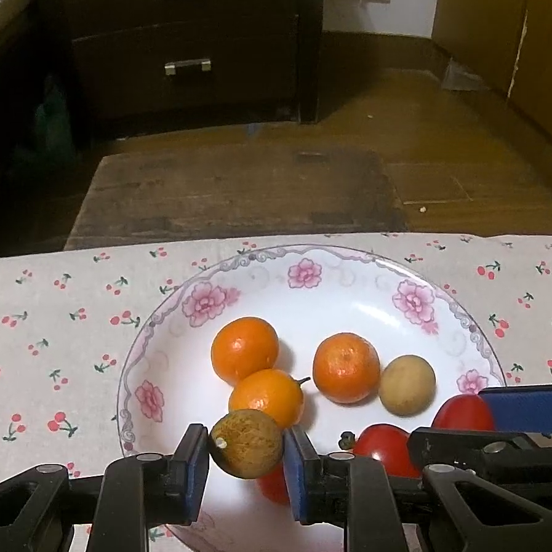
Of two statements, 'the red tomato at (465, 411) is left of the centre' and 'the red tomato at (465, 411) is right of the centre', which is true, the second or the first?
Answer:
the second
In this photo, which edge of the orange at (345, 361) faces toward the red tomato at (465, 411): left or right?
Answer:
right
